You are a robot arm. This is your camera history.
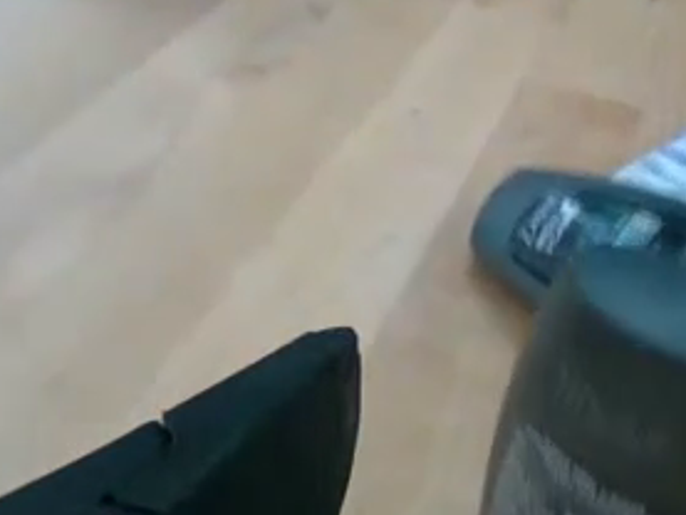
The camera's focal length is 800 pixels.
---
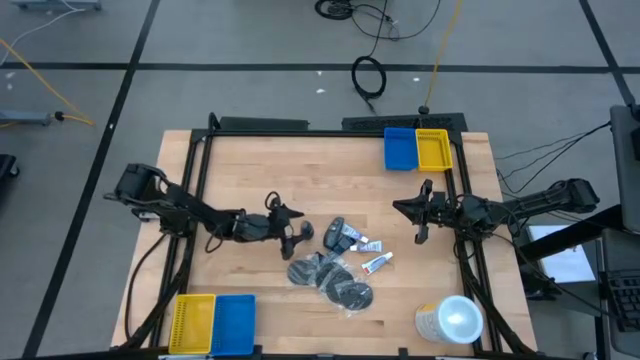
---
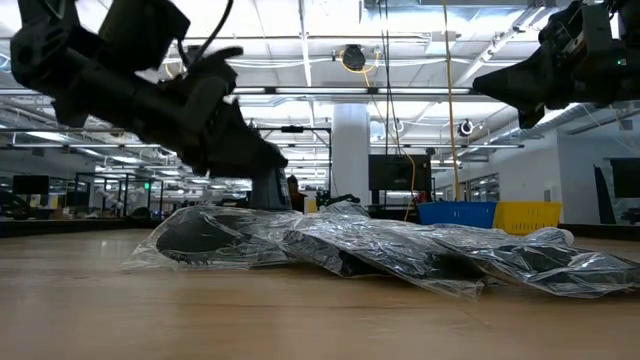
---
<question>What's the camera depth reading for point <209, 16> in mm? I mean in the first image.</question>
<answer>351 mm</answer>
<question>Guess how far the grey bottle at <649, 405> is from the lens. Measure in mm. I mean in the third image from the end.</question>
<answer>83 mm</answer>
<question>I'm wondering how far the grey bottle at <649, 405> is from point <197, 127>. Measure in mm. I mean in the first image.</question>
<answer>236 mm</answer>
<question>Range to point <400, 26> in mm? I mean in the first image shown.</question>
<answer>336 mm</answer>
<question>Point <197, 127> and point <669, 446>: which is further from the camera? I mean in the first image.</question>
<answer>point <197, 127></answer>
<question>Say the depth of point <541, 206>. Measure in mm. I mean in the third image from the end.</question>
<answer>213 mm</answer>
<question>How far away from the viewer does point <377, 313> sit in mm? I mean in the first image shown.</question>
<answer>227 mm</answer>
